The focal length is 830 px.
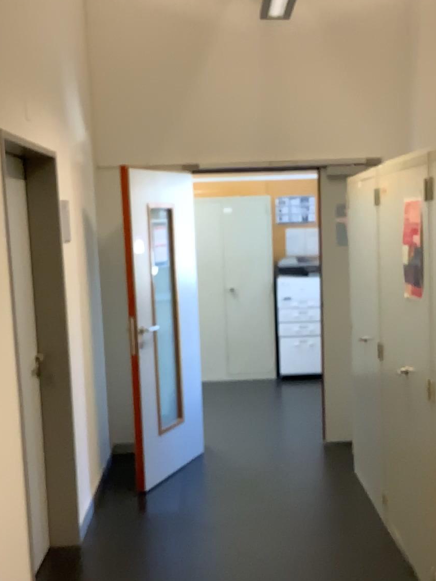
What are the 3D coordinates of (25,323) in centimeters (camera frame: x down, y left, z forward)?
(16, 89, 387)

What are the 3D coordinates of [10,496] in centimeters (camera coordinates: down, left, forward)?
(74, 74, 297)

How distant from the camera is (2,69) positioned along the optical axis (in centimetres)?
318

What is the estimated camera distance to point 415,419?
11.7 ft

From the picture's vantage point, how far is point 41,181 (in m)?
4.20

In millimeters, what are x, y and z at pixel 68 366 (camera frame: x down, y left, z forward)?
(418, 824, 4585)

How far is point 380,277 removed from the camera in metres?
4.17

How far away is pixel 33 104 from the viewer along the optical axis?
3.72 meters

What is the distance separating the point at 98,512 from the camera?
4.82m

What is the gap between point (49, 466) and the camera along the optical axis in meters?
4.18

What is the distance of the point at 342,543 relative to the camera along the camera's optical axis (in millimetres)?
4165

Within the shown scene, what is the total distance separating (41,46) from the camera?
399 cm
